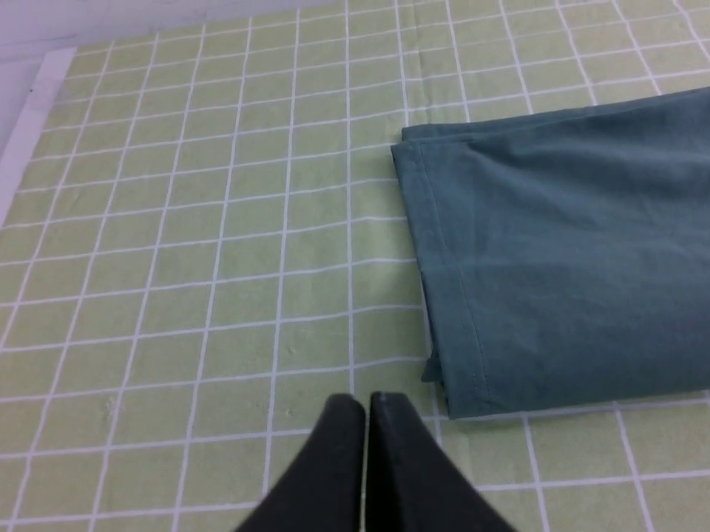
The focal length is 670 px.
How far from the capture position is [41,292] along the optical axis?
1.536 ft

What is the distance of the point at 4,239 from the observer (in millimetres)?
510

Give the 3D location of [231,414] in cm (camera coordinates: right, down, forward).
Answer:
(-7.1, 8.6, 38.4)

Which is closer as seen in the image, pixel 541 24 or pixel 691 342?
pixel 691 342

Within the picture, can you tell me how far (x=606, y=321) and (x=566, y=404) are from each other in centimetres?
6.0

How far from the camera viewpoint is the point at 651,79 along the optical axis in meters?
0.519

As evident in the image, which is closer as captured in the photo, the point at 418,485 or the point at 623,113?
the point at 418,485

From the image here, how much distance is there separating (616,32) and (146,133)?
0.405 metres

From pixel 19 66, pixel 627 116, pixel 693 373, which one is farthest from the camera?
pixel 19 66

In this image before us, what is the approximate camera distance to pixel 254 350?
0.410 m

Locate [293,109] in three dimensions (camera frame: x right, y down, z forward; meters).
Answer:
(-0.052, -0.131, 0.560)

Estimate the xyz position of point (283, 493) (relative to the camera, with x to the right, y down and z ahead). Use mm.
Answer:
(-9, 28, 81)

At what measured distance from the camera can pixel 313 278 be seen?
43.9 cm

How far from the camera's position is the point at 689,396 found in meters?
0.351

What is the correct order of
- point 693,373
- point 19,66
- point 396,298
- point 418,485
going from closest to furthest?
point 418,485 < point 693,373 < point 396,298 < point 19,66

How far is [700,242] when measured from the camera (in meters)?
0.405

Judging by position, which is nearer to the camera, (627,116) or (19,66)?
(627,116)

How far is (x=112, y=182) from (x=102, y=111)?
0.101 metres

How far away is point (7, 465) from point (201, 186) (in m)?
0.234

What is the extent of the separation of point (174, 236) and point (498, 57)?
306 millimetres

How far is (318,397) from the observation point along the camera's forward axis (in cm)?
38.2

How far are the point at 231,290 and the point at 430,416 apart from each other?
160mm

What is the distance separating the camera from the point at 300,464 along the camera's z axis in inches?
3.48
